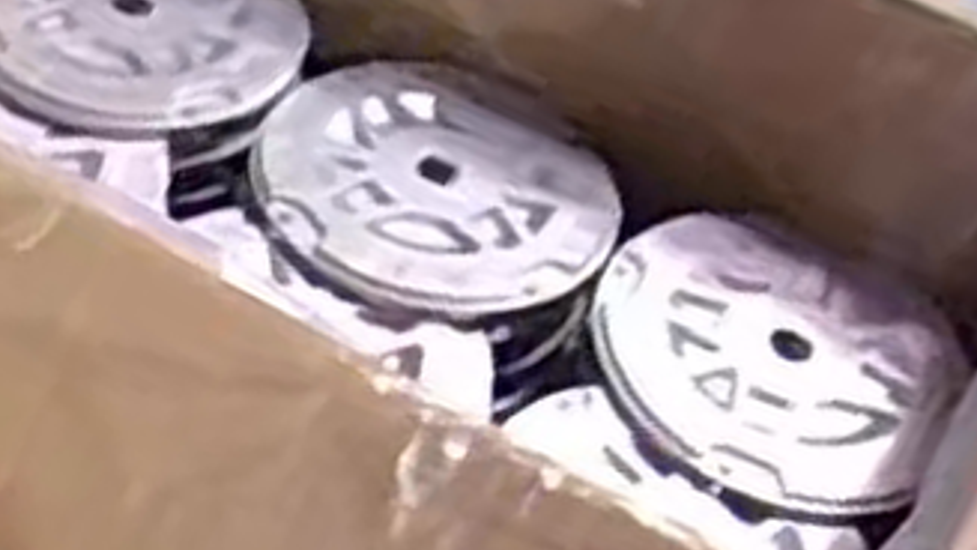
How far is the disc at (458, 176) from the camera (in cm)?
84.1
